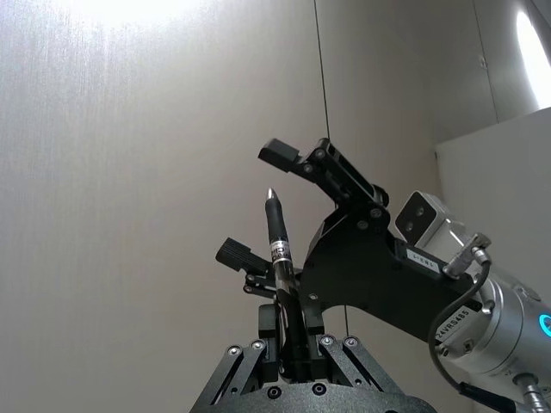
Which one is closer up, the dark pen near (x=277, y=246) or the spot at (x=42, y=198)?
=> the dark pen near (x=277, y=246)
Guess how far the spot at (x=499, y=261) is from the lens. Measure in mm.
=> 799 mm
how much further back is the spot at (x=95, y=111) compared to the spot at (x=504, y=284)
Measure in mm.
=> 189 mm
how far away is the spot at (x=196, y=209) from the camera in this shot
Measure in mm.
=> 459 mm
